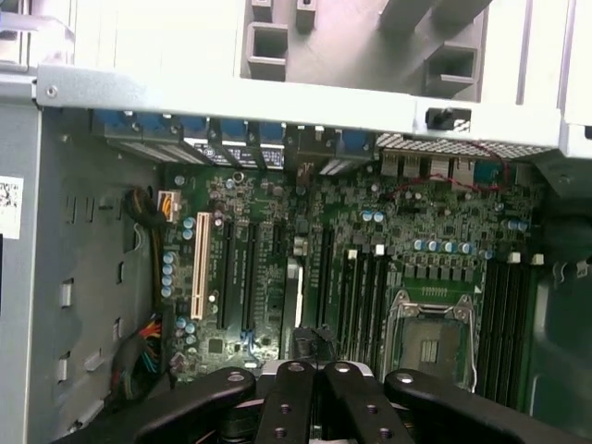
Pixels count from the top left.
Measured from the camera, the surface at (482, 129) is 15.7 centimetres away.
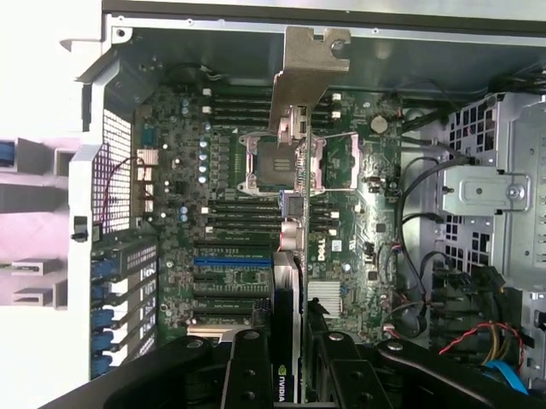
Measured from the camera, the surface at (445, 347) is 32.9 centimetres away.
